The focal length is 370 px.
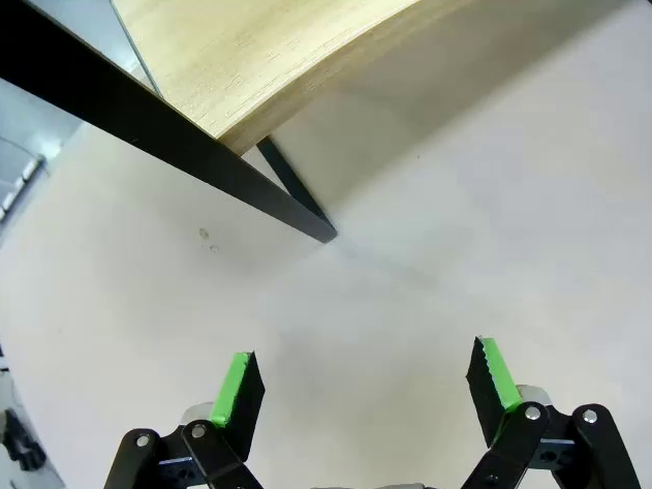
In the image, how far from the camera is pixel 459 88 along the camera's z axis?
0.238m

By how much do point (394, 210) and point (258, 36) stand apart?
0.545 feet

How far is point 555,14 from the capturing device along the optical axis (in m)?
0.228

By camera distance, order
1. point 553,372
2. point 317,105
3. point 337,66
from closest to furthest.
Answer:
point 337,66, point 553,372, point 317,105

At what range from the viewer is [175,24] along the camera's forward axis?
0.304 ft

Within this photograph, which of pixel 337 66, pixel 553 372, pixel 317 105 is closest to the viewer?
pixel 337 66

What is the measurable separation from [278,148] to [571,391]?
0.265m

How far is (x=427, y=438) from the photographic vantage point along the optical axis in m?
0.216

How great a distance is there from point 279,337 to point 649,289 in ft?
0.879

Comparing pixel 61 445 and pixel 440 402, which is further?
pixel 61 445

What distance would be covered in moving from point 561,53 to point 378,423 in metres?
0.305

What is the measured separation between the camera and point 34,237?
30.2 cm

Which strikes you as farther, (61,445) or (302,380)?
(61,445)

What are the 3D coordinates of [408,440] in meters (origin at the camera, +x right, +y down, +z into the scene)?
(0.054, 0.128, 0.218)

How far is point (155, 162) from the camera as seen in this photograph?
27.8cm

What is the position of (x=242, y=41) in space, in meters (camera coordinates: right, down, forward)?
(-0.022, -0.053, 0.087)

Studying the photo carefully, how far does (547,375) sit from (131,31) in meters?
0.281

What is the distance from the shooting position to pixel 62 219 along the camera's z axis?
0.968 ft

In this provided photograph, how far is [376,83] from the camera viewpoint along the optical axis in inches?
9.83

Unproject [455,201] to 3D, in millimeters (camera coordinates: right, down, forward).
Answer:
(83, -28, 230)

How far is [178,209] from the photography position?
0.268 m

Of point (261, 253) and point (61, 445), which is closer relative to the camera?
point (261, 253)

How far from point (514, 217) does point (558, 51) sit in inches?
5.76
